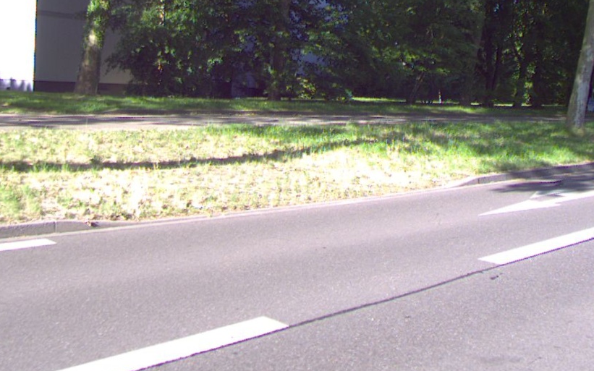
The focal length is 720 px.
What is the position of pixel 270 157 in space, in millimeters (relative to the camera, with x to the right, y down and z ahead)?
(-464, -463, 12355)

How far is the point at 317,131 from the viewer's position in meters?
15.3

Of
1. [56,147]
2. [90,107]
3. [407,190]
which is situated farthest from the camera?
[90,107]

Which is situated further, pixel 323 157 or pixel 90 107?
pixel 90 107

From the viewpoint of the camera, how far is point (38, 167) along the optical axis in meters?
9.24

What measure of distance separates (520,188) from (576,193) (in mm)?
807

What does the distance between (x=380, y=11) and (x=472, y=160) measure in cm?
1630

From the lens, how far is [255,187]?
1021 cm

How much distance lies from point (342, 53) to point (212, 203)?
17.2m

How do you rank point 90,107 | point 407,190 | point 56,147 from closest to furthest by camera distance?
point 56,147 < point 407,190 < point 90,107

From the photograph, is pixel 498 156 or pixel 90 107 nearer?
pixel 498 156

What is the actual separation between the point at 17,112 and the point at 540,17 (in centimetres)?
2976

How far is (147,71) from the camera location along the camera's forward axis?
2408cm

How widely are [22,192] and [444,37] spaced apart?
2417 cm

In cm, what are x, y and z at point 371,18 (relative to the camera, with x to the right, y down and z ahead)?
(293, -634, 2838)

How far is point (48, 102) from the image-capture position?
18058mm

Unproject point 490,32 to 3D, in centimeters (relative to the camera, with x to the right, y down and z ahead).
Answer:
(957, -739, 3662)

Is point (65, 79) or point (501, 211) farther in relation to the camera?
point (65, 79)

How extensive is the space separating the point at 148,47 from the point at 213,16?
2.44 meters

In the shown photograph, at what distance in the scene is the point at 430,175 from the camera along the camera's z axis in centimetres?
1247

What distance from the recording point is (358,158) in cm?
1304

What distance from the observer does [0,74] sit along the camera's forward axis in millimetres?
31032

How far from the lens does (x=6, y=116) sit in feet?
46.9
